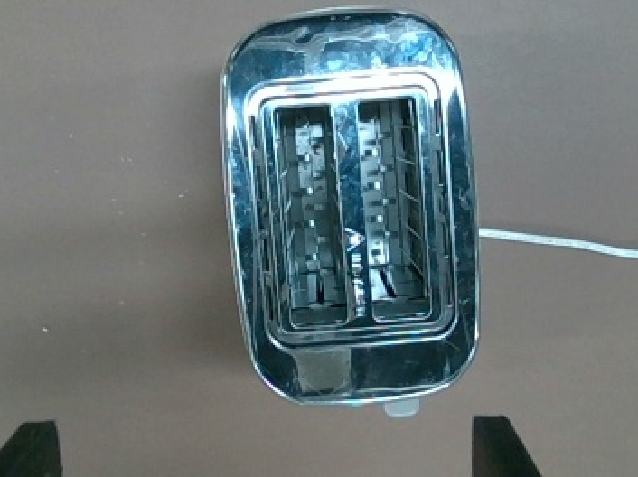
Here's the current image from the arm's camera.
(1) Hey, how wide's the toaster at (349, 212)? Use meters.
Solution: 0.154
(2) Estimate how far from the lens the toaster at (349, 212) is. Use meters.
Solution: 0.434
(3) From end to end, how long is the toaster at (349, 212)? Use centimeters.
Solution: 24.8
